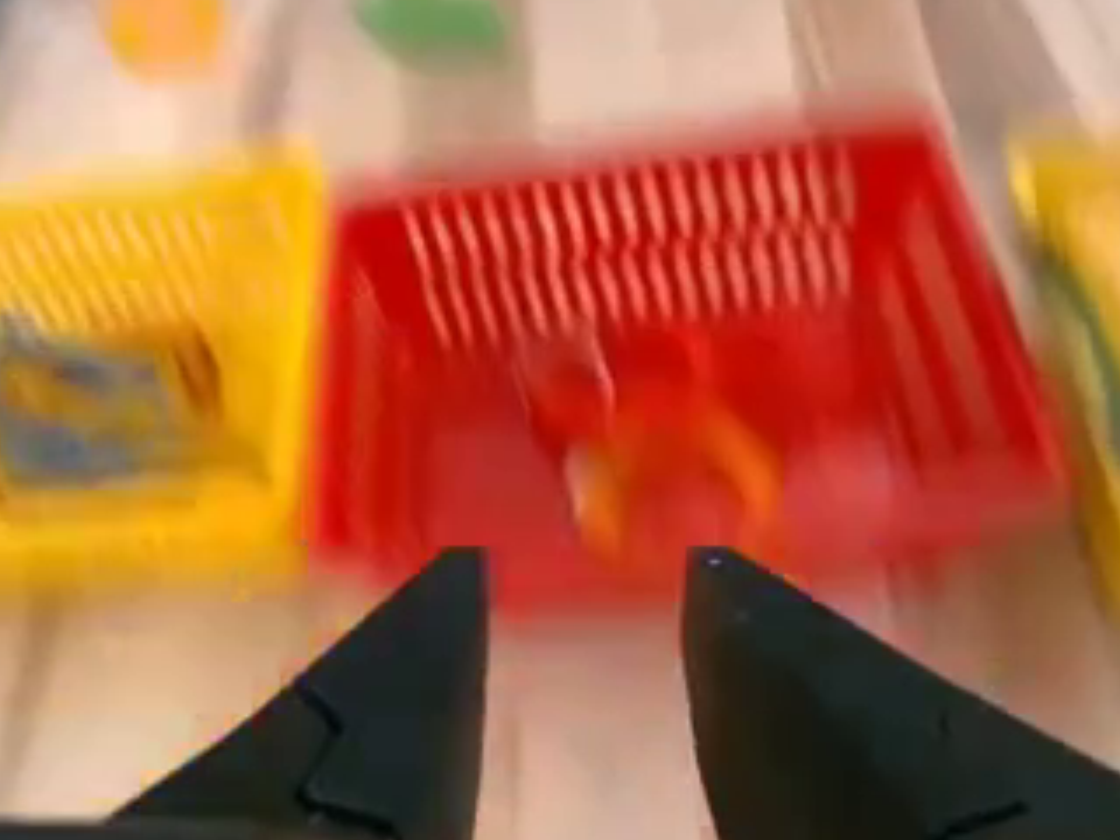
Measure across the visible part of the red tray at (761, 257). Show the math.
Actual size ≈ 15.0 cm
Edges: (320, 413), (1011, 329)
Apparent size = √((1011 - 320)² + (413 - 329)²) = 696 px
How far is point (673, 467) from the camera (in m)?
0.291
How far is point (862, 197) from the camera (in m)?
0.292
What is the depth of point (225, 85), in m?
0.424
